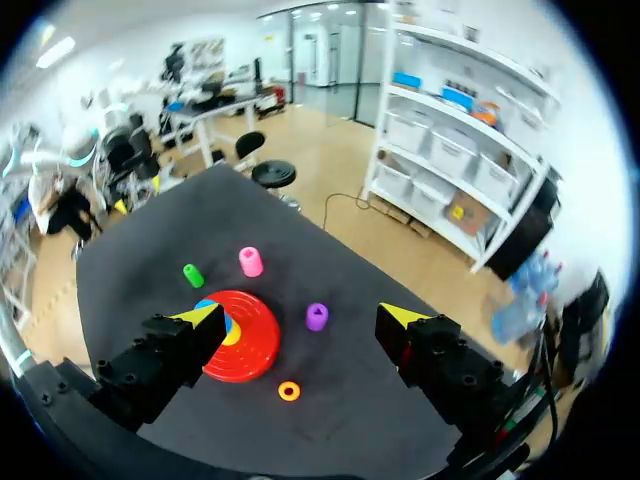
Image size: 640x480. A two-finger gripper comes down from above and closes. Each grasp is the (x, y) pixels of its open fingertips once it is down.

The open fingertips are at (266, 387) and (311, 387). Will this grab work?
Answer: Yes

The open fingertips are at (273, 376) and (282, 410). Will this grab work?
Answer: No

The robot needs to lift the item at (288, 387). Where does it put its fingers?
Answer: [[281, 377], [296, 405]]

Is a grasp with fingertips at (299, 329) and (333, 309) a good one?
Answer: Yes

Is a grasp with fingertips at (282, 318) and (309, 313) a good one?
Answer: No

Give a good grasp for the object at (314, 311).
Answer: [[301, 316], [332, 322]]

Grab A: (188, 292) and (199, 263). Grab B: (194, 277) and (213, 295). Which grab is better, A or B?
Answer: A

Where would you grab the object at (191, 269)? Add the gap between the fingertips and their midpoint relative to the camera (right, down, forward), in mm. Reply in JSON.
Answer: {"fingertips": [[186, 284], [203, 270]], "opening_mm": 47, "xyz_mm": [-227, 90, 379]}

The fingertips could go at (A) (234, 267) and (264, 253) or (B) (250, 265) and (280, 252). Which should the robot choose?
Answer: A

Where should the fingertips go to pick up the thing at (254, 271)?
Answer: [[237, 268], [265, 259]]

